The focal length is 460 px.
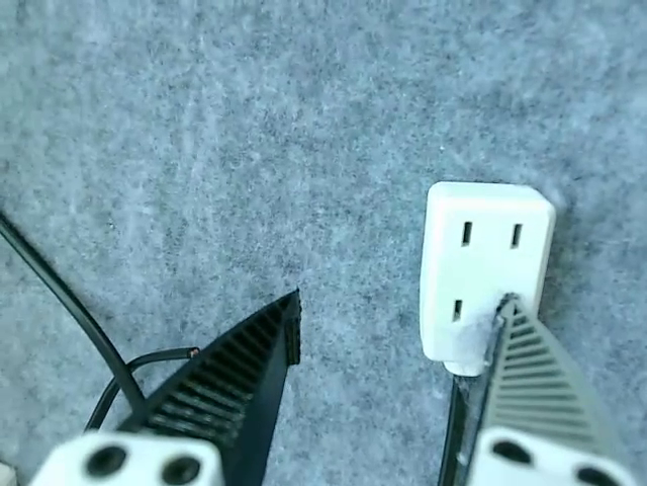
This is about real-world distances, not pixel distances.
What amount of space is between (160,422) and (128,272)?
0.307ft

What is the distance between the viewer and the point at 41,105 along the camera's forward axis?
151 millimetres

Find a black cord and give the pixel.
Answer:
[67, 297]

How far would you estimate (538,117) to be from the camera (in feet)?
0.402

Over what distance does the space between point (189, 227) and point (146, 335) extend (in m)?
0.048

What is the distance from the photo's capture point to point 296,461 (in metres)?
0.173

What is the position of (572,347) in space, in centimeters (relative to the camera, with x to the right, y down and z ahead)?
(7.6, 3.2, 13.9)

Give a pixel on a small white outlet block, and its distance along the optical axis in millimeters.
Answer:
[485,264], 120 millimeters

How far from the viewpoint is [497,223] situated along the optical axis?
4.61 inches

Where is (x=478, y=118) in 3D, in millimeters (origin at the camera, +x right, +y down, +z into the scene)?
(43, -34, 125)

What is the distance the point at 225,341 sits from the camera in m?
0.104

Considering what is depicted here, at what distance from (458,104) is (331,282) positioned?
0.066 metres

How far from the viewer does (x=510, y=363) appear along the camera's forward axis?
97 millimetres

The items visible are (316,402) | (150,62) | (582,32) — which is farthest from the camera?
(316,402)

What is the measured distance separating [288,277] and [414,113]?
6.5 cm

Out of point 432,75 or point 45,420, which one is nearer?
point 432,75

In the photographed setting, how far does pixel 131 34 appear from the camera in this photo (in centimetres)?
13.8

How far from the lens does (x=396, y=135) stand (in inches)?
5.15
